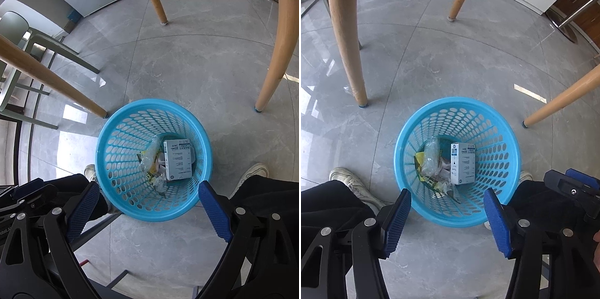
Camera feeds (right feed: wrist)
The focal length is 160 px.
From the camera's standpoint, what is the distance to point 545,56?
0.714 m

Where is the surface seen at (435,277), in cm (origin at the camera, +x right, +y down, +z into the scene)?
(-5.4, 48.4, 45.5)

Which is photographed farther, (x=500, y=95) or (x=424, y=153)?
(x=500, y=95)

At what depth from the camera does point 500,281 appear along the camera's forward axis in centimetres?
50.8

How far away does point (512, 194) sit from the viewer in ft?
0.927

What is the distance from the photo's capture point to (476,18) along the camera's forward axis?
62.8 cm

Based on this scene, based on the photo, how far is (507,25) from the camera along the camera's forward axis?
0.678 m

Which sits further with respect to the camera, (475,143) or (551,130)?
(551,130)

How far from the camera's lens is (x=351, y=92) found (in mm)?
463

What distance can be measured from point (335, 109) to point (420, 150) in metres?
0.354

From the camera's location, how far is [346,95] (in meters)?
0.458

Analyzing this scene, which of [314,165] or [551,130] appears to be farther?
[551,130]

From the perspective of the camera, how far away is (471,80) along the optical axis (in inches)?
22.42

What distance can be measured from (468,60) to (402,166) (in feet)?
1.731

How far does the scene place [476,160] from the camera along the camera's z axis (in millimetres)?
436

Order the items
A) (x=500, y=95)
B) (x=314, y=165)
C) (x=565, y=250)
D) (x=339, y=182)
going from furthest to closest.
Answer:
(x=500, y=95) > (x=314, y=165) > (x=339, y=182) > (x=565, y=250)

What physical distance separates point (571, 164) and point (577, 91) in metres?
0.513

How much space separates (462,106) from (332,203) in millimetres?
326

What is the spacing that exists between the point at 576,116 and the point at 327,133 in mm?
1223

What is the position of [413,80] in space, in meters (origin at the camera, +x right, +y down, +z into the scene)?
(-0.130, -0.246, 0.518)

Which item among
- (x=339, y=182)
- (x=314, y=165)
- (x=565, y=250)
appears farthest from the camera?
(x=314, y=165)

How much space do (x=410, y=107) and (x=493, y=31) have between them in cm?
60.8

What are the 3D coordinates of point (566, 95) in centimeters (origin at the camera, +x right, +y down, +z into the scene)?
(33.7, -15.8, 35.1)
